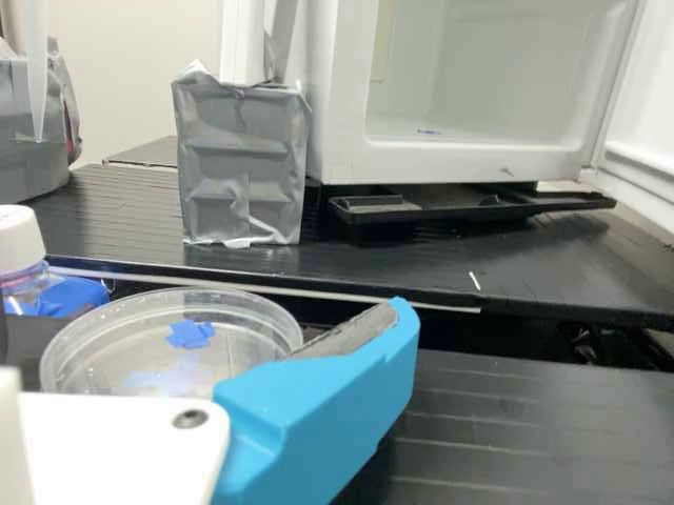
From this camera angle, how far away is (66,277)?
276 millimetres

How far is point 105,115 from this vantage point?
3.066 feet

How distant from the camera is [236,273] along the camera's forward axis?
0.990 feet

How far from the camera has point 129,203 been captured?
1.374ft

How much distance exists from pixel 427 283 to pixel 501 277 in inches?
2.38

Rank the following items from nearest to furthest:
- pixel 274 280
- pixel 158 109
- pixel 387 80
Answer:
pixel 274 280 < pixel 387 80 < pixel 158 109

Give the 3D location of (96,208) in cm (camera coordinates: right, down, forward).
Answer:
(-20.9, -3.7, 39.6)

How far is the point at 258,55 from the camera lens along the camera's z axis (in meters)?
0.327

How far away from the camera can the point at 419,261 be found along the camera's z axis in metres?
0.342

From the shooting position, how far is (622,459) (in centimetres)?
16.7

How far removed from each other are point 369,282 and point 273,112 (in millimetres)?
134

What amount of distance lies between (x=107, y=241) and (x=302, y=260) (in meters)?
0.141

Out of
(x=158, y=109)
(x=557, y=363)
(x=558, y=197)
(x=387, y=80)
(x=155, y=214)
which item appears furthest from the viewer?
(x=158, y=109)

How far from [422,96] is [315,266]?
48.0 centimetres

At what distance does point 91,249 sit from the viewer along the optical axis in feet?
1.037

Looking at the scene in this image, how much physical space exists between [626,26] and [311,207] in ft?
1.135

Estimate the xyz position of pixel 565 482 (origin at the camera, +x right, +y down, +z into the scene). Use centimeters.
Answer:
(7.5, 7.7, 15.5)

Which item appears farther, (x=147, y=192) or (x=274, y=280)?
(x=147, y=192)

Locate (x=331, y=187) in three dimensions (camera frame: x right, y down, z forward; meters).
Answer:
(-0.009, -0.056, 0.395)

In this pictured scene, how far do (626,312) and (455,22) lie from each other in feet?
1.684

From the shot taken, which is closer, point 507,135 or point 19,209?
point 19,209

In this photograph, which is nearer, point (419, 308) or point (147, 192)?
point (419, 308)

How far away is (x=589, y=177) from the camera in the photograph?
0.493 meters
